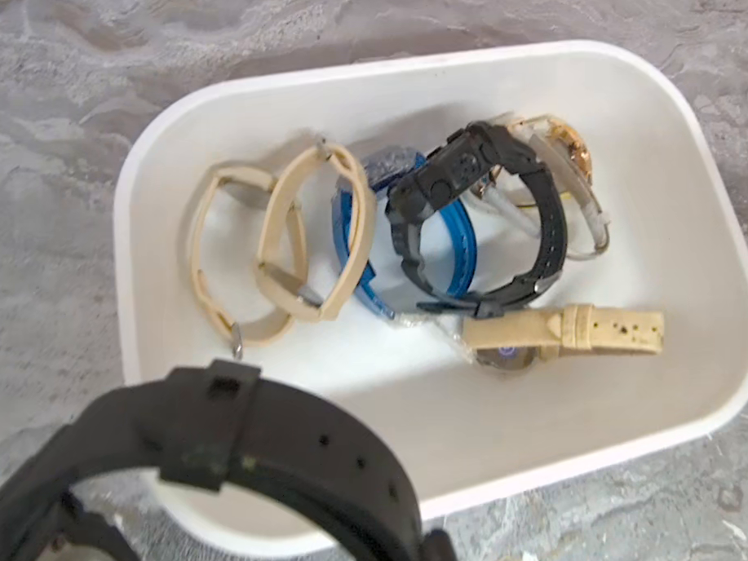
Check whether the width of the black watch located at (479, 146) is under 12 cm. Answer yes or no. Yes
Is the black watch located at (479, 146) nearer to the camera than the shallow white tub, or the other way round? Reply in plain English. Should be the black watch.
